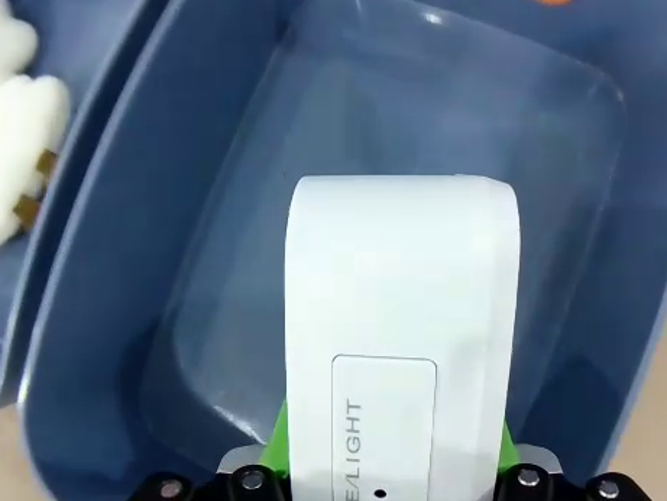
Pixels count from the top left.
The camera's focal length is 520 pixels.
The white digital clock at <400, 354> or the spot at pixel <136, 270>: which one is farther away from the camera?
In terms of distance to the camera, between the white digital clock at <400, 354> and the spot at pixel <136, 270> the larger belongs to the spot at pixel <136, 270>.

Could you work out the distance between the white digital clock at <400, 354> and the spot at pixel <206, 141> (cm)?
Taking depth into account, the white digital clock at <400, 354> and the spot at pixel <206, 141> are 17.5 cm apart.

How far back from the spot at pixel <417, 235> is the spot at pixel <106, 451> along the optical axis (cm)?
The additional distance from the camera to the spot at pixel <106, 451>, beyond the spot at pixel <417, 235>, is 11.7 cm.

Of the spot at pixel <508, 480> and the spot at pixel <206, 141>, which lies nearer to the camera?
Comparing how far the spot at pixel <508, 480> and the spot at pixel <206, 141> are from the camera, the nearer is the spot at pixel <508, 480>.

